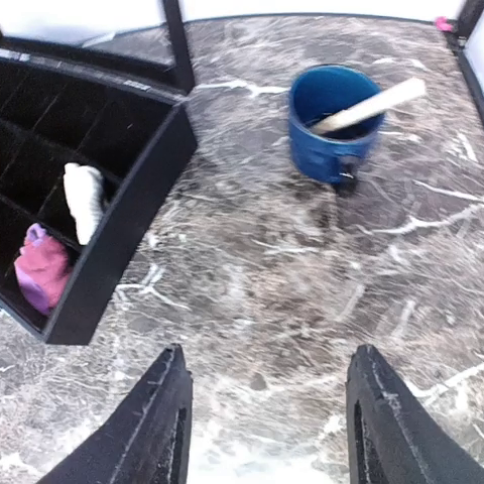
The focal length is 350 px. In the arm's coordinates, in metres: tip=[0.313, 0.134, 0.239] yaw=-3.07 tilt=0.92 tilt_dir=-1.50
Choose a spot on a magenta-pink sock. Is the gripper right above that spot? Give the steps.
Magenta-pink sock: at (41, 267)
Going straight down, the gripper lands at: (269, 355)
Gap right in the picture ~ -0.212 m
Gap up in the picture ~ 0.064 m
Picture right, in the arm's axes = (cos(yaw), sin(yaw)) = (cos(-3.07), sin(-3.07)) = (-0.997, -0.072)
Picture up, in the arm's axes = (-sin(yaw), cos(yaw)) = (0.072, -0.997)
Move = gap right * picture right + gap up * picture up = -0.212 * (-0.997, -0.072) + 0.064 * (0.072, -0.997) = (0.216, -0.049) m
Target = tip + move = (0.313, 0.134) + (0.216, -0.049) = (0.529, 0.085) m
Distance to move = sqrt(0.216**2 + (-0.049)**2) = 0.221 m
Lined up (within 0.02 m)? 0.221 >= 0.02, so no
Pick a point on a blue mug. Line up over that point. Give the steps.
Blue mug: at (314, 151)
Going straight down, the gripper lands at: (269, 355)
Gap right in the picture ~ 0.037 m
Gap up in the picture ~ 0.166 m
Picture right, in the arm's axes = (cos(yaw), sin(yaw)) = (cos(-3.07), sin(-3.07)) = (-0.997, -0.072)
Picture up, in the arm's axes = (-sin(yaw), cos(yaw)) = (0.072, -0.997)
Move = gap right * picture right + gap up * picture up = 0.037 * (-0.997, -0.072) + 0.166 * (0.072, -0.997) = (-0.025, -0.168) m
Target = tip + move = (0.313, 0.134) + (-0.025, -0.168) = (0.288, -0.034) m
Distance to move = sqrt((-0.025)**2 + (-0.168)**2) = 0.170 m
Lined up before the move (within 0.02 m)? 0.170 >= 0.02, so no
